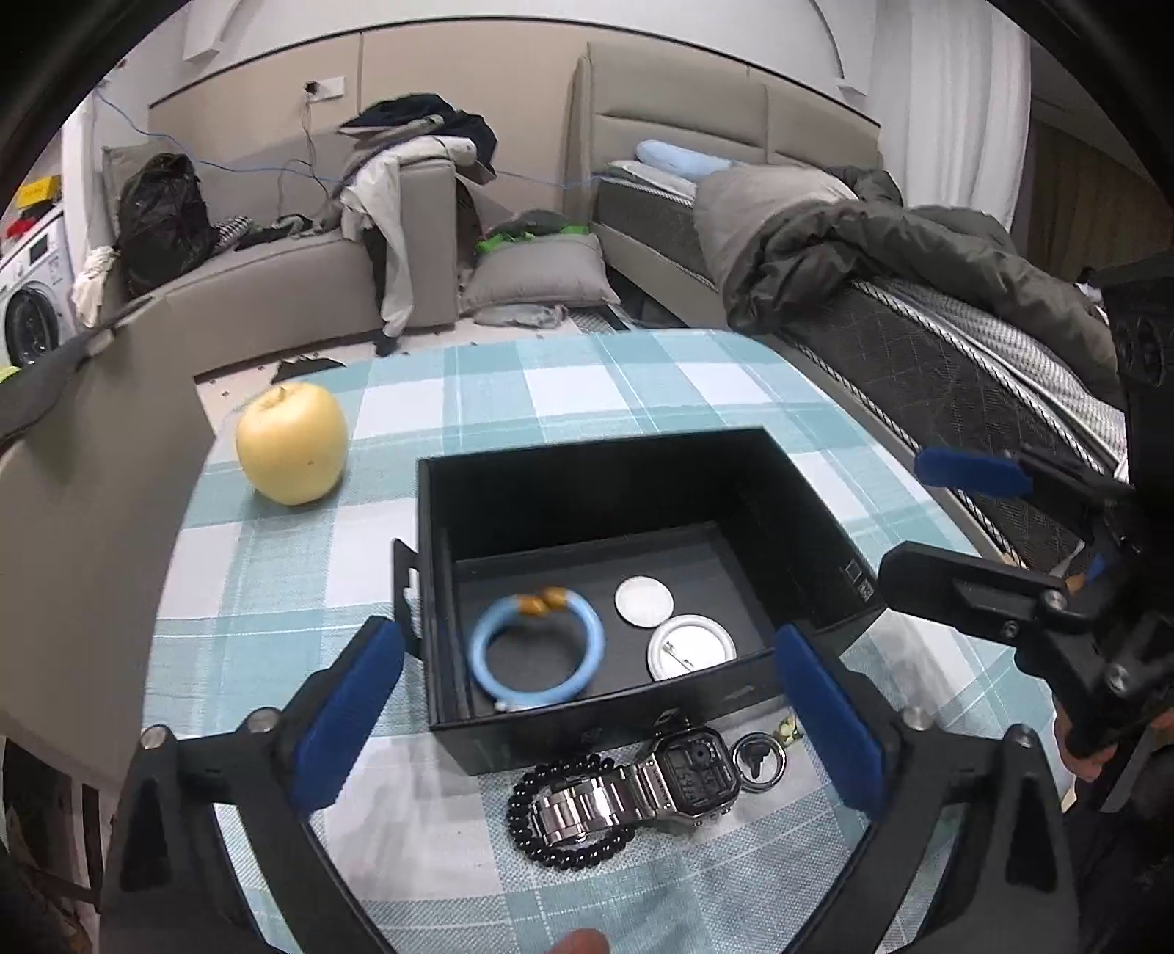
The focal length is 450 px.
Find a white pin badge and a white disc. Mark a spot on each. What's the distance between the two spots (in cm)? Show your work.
White pin badge: pixel (690, 646), depth ≈ 20.5 cm
White disc: pixel (644, 599), depth ≈ 22.4 cm
Difference in the image plane ≈ 2.9 cm
Depth difference = 22.4 − 20.5 = 1.9 cm
Distance = √(difference in the image plane² + depth difference²) = √(2.9² + 1.9²) = 3.5 cm
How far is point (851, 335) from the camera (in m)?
0.633
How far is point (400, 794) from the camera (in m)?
0.146
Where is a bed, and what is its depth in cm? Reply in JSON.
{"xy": [954, 351], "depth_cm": 45.0}
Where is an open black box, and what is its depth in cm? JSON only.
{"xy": [815, 513], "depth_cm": 19.0}
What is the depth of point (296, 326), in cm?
102.2
